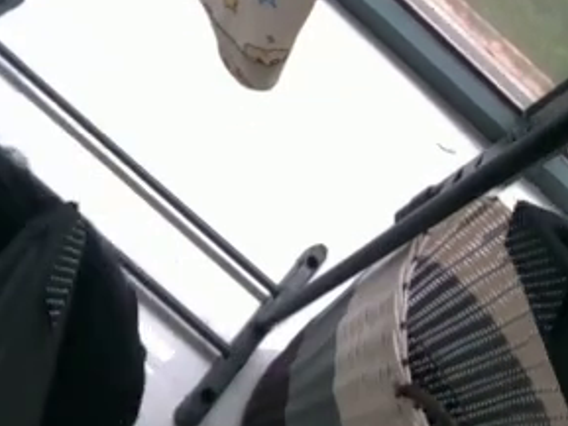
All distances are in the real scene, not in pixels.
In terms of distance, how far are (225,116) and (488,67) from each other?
646 millimetres

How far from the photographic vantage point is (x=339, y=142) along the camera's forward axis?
1325 millimetres

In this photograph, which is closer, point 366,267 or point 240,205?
point 366,267

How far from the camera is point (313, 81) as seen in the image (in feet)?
4.46

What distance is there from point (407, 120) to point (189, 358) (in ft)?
2.40

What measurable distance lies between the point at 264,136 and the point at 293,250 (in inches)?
9.27

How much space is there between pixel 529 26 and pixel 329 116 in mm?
462

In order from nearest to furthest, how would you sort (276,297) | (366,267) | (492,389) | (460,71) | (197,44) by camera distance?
1. (366,267)
2. (492,389)
3. (276,297)
4. (197,44)
5. (460,71)

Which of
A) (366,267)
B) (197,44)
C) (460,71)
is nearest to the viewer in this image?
(366,267)

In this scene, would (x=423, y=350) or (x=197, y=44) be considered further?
(x=197, y=44)

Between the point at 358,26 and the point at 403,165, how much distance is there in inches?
13.66

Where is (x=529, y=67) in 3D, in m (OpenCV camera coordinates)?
(0.531, -0.316, 1.439)

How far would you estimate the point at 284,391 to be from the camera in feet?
2.91

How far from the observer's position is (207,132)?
47.31 inches

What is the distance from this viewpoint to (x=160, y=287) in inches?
40.18

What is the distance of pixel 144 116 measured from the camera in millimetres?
1160

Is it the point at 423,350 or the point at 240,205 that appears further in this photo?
the point at 240,205

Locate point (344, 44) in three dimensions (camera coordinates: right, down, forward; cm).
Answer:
(13.1, -37.2, 143.7)

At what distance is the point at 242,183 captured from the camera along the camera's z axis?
1189 millimetres

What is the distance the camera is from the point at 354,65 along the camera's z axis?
1427 mm

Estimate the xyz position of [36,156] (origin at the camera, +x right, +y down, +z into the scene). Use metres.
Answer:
(-0.412, -0.095, 1.042)

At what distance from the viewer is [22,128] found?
105.3 centimetres

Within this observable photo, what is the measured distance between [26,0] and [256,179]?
1.745 ft
